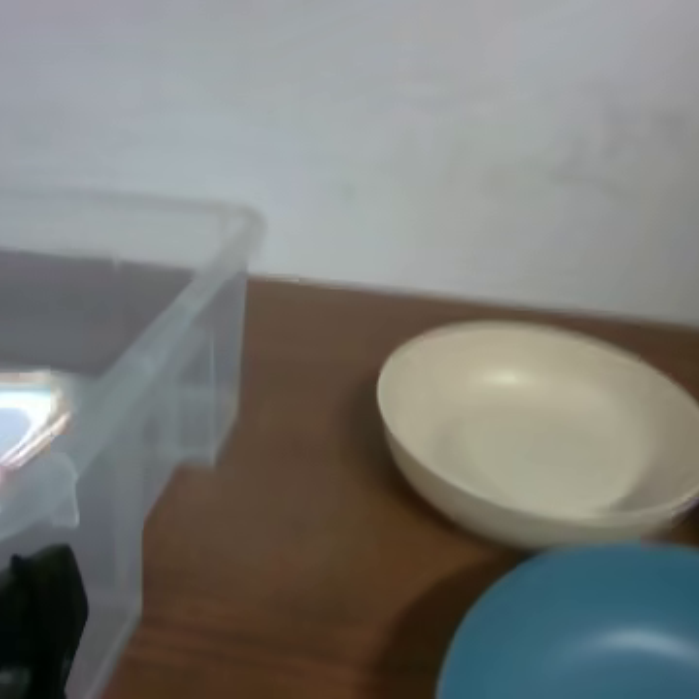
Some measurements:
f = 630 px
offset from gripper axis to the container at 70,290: left by 0.211 m, down by 0.067 m
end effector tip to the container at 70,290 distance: 0.389 m
